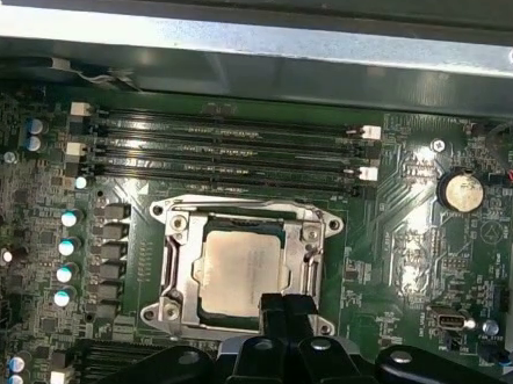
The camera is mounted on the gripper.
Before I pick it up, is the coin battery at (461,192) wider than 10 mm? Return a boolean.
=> true
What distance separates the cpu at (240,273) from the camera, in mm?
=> 241 mm
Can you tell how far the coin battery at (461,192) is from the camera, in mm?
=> 244 mm
